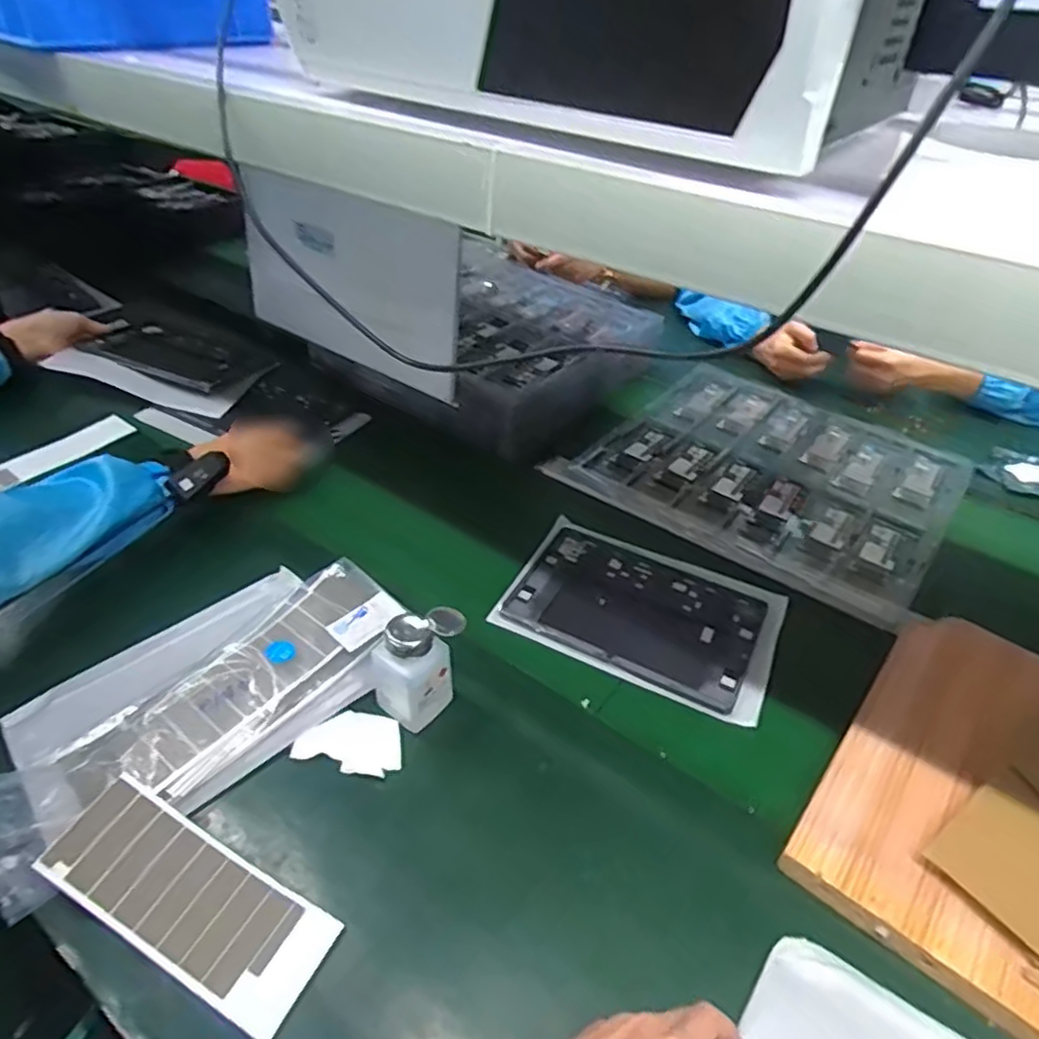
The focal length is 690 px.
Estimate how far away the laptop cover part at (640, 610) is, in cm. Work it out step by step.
Opposite edges: (512, 584), (769, 676)
Physical span ≈ 30.1 cm
Apparent span = √((769 - 512)² + (676 - 584)²) = 273 px
Depth = focal length × physical span / apparent span = 690 × 30.1 / 273 = 76.1 cm
